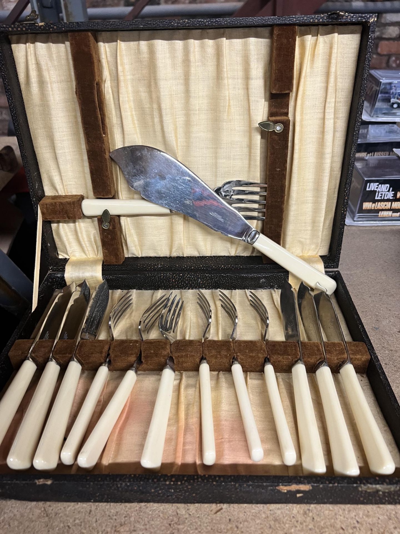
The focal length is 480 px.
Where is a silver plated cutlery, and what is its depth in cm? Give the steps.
Position in the image: (327, 391)
Edges: (302, 282), (348, 476)
Apparent size = sqrt((348 - 302)^2 + (476 - 282)^2) = 199 px
Actual size: about 16.8 cm
Distance = focal length * actual size / apparent size = 480 * 16.8 / 199 = 40.5 cm
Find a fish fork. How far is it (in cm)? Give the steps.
Position in the image: (164, 388)
Edges: (151, 468), (175, 295)
Apparent size = sqrt((175 - 151)^2 + (468 - 295)^2) = 175 px
Actual size: about 15.0 cm
Distance = focal length * actual size / apparent size = 480 * 15.0 / 175 = 41.1 cm
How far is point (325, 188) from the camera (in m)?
0.517
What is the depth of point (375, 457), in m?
0.369
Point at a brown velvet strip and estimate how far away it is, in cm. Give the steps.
Position in the image: (192, 353)
Edges: (8, 353), (368, 355)
Apparent size = sqrt((368 - 8)^2 + (355 - 353)^2) = 360 px
Actual size: about 34.2 cm
Distance = focal length * actual size / apparent size = 480 * 34.2 / 360 = 45.6 cm
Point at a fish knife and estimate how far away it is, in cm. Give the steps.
Position in the image: (202, 205)
Edges: (116, 149), (334, 290)
Apparent size = sqrt((334 - 116)^2 + (290 - 149)^2) = 260 px
Actual size: about 27.4 cm
Distance = focal length * actual size / apparent size = 480 * 27.4 / 260 = 50.6 cm
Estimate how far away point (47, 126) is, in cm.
49.9
